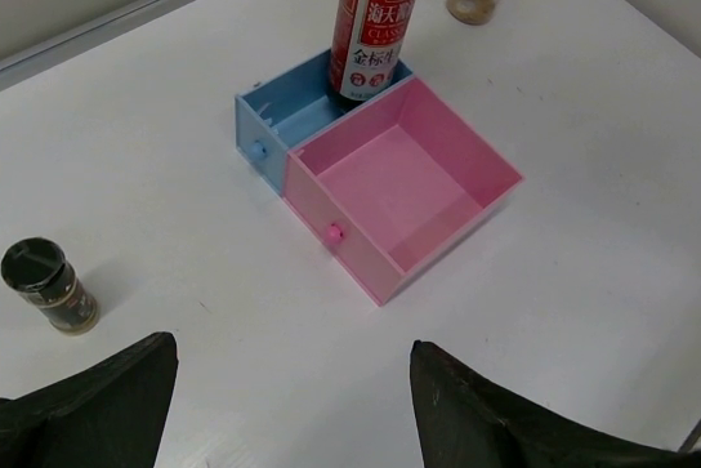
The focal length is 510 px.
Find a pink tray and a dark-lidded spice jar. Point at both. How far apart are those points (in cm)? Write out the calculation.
Pink tray: at (394, 182), depth ≈ 53.3 cm
Dark-lidded spice jar: at (36, 270), depth ≈ 34.0 cm
Gap in the image plane ≈ 29.1 cm
Depth gap = 53.3 − 34.0 = 19.3 cm
Straight-line distance = √(gap in the image plane² + depth gap²) = √(29.1² + 19.3²) = 34.9 cm
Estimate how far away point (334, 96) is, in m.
0.531
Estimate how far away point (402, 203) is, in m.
0.525
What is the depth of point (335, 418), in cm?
43.4
